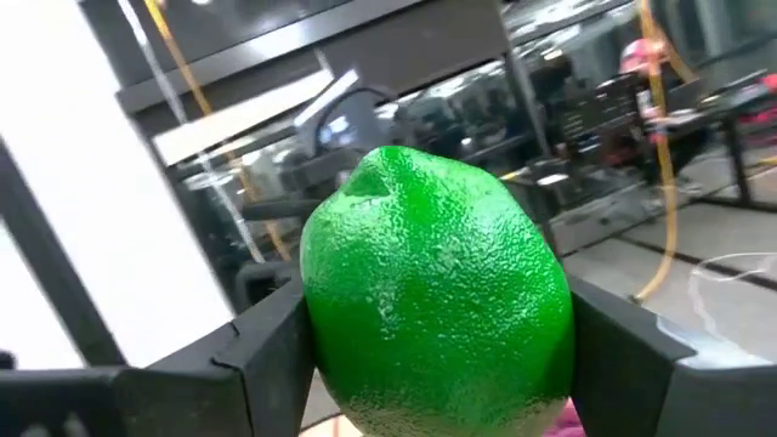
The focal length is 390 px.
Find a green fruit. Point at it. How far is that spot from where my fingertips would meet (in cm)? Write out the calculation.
Where the fingertips would meet: pixel (434, 285), depth ≈ 10.9 cm
Green fruit: pixel (438, 296), depth ≈ 7.6 cm
Ahead = object depth − fingertip depth = 7.6 − 10.9 = -3.3 cm
Right of the fingertips ≈ -0.2 cm
Down from the fingertips ≈ -0.3 cm
Distance = √(ahead² + right² + down²) = √((-3.3)² + (-0.2)² + (-0.3)²) = 3.3 cm
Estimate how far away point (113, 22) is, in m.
3.129
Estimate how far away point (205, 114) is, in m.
3.418
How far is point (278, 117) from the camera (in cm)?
354.0
